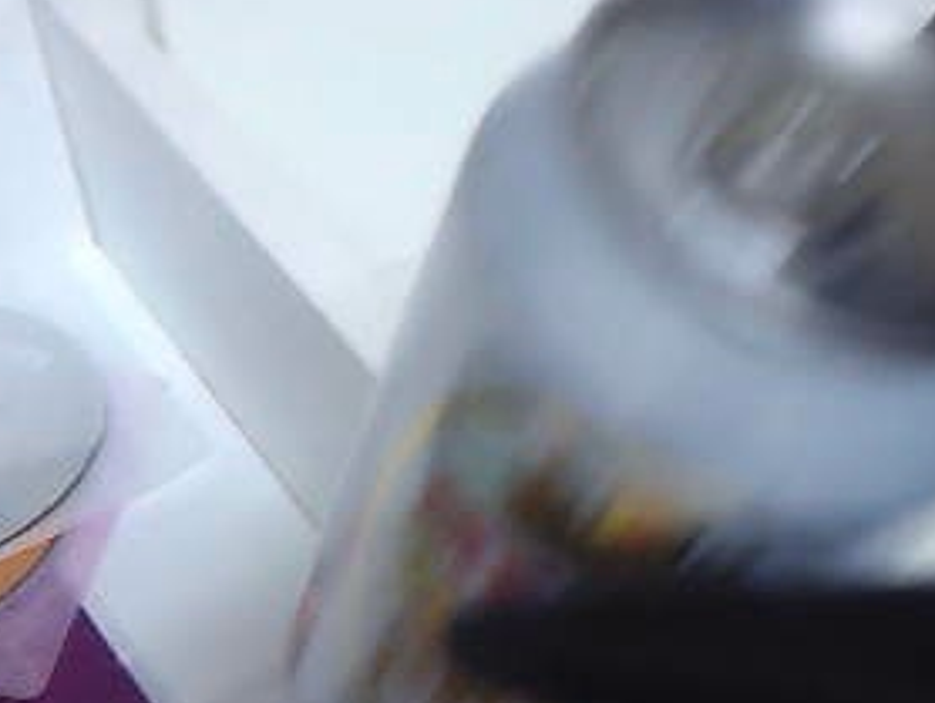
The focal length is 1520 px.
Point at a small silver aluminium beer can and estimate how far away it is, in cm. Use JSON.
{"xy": [744, 267], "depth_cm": 14.2}
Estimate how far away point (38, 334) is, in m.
0.528
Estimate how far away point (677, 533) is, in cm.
15.0
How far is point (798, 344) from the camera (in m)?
0.141
